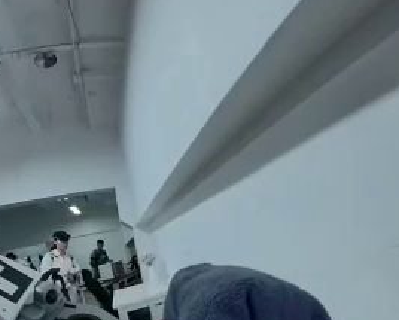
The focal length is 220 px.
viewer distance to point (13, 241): 3.2 meters
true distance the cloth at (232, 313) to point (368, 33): 0.5 meters
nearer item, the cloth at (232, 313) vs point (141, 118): the cloth at (232, 313)
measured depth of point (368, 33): 0.4 meters
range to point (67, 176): 2.8 meters
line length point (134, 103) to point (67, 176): 1.8 meters
